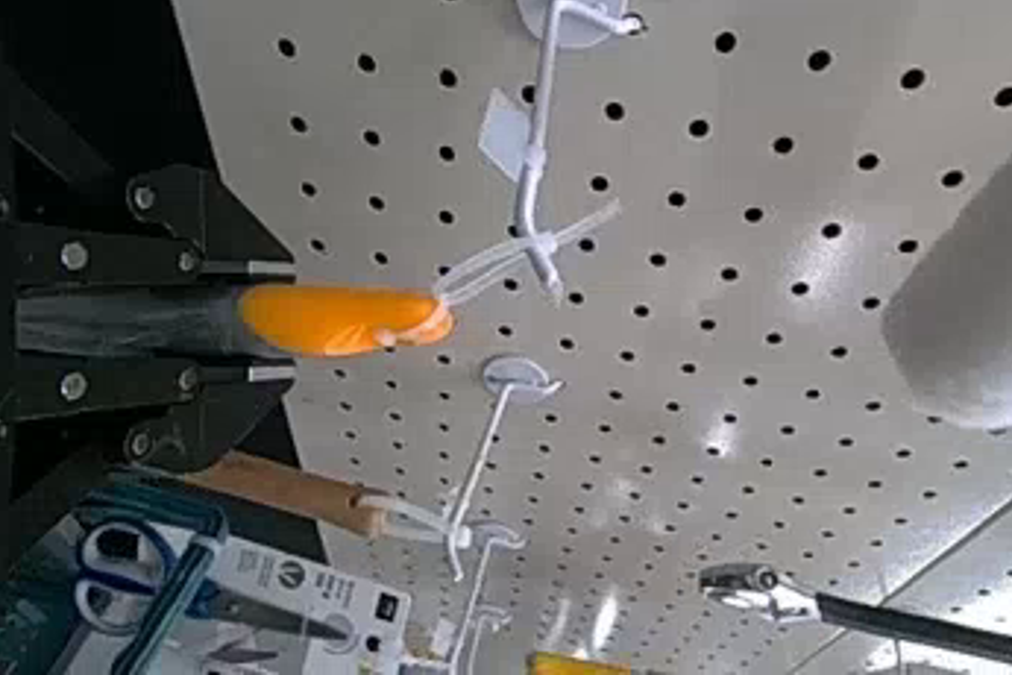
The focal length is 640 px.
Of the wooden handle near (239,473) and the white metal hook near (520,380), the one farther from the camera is the white metal hook.
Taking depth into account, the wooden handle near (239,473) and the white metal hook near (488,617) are 34.8 centimetres apart.
